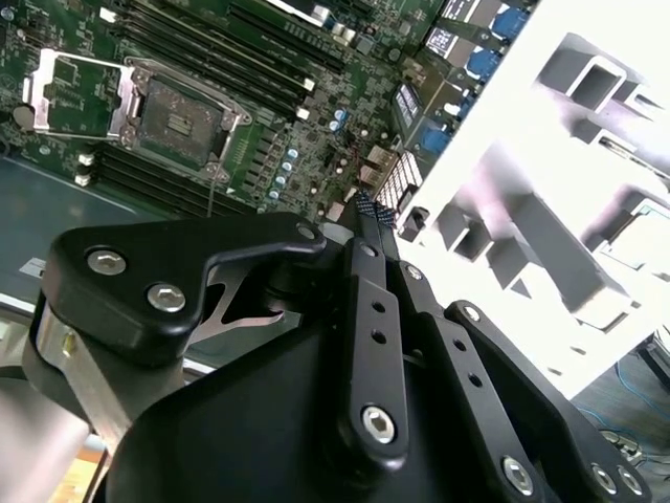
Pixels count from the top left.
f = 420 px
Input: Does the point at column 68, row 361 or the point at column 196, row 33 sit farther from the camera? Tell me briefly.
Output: The point at column 196, row 33 lies farther out.
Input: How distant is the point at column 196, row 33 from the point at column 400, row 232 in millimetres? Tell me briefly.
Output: It comes to 217 millimeters.
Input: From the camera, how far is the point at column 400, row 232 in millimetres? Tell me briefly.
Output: Its depth is about 210 millimeters.
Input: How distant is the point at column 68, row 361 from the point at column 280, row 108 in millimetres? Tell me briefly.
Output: I'd say 281 millimeters.
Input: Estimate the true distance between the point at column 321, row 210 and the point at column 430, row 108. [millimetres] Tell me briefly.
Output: Close to 167 millimeters.
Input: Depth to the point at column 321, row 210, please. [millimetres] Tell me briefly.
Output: 368 millimeters or so.
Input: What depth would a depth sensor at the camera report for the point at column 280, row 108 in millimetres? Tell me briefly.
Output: About 324 millimeters.
